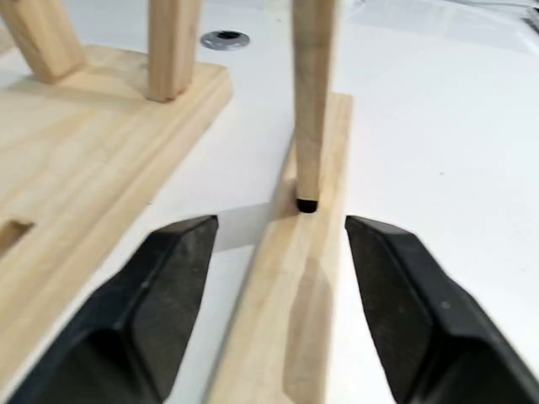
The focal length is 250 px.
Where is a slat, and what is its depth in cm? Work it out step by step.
Position in the image: (38, 24)
Opposite edges: (17, 46), (68, 20)
Size in the image = sqrt((68 - 17)^2 + (46 - 20)^2) = 57 px
True size: about 3.7 cm
Depth = focal length * true size / size in the image = 250 * 3.7 / 57 = 16.2 cm
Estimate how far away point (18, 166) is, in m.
0.132
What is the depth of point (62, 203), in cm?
11.9
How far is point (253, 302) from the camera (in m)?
0.104
